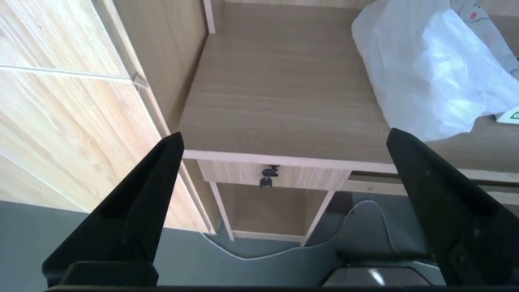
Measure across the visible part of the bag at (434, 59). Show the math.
Real size ≈ 17.2 cm
Edge pixels: (375, 92), (476, 36)
Apparent size = √((476 − 375)² + (92 − 36)²) = 115 px
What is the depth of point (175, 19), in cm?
47.0
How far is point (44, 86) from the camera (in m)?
0.413
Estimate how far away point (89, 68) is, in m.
0.369
